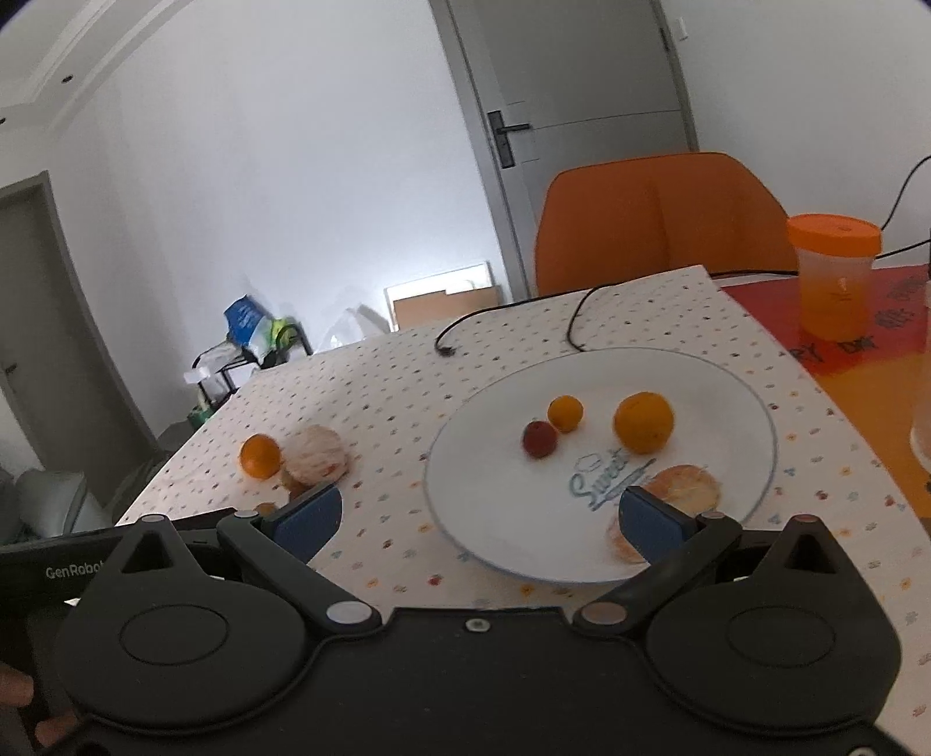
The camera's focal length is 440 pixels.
<question>Check whether the small orange fruit at column 567, row 410 measures more than 10 millimetres from side to side.</question>
<answer>yes</answer>
<question>gripper aperture needed for the dark red fruit at column 541, row 439? Roughly is fine. Don't use digits.</question>
<answer>twenty-four millimetres</answer>
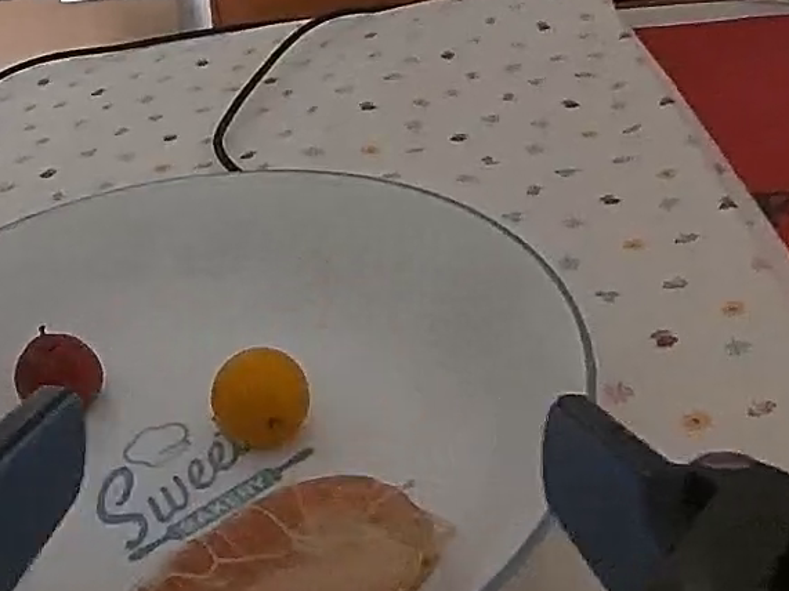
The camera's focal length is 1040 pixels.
<question>Check whether the orange fruit at column 260, row 394 measures more than 60 millimetres from side to side.</question>
<answer>no</answer>
